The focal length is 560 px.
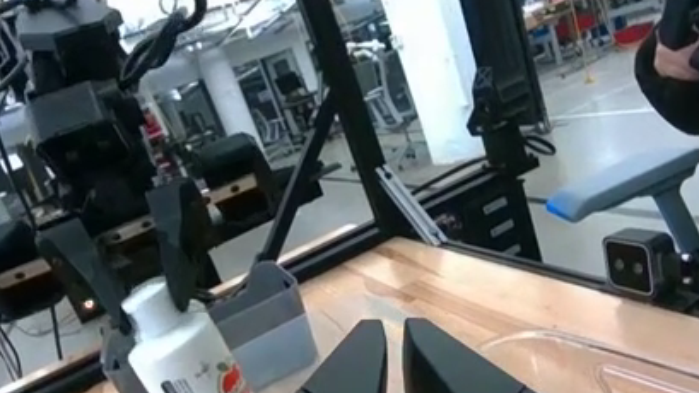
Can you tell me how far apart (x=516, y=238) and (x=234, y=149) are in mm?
703

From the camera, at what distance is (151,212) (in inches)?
12.65

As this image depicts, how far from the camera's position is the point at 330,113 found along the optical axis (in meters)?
0.830

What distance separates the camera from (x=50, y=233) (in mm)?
314

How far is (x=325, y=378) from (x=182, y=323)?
24.6 cm

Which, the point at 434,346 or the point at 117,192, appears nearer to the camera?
the point at 434,346

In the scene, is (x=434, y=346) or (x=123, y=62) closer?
(x=434, y=346)

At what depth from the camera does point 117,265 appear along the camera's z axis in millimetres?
333

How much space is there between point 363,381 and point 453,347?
20 millimetres

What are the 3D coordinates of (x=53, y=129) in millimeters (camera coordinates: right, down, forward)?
(-166, -38, 312)

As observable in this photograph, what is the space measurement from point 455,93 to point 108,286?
3.762 metres

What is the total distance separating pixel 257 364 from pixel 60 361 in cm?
38.1

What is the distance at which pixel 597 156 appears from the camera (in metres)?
3.489

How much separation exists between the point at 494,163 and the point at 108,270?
29.57 inches

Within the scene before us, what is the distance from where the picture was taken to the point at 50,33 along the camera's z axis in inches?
12.52

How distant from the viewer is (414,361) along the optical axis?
0.091m

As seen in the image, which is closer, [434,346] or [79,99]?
[434,346]

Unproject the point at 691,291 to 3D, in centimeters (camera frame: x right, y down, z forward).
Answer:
(27.6, 7.7, 44.1)

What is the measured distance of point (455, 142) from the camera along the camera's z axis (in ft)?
13.171

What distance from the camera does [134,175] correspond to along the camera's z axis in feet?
1.124

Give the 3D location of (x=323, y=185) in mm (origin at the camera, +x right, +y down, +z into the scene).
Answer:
(-40, -16, 876)
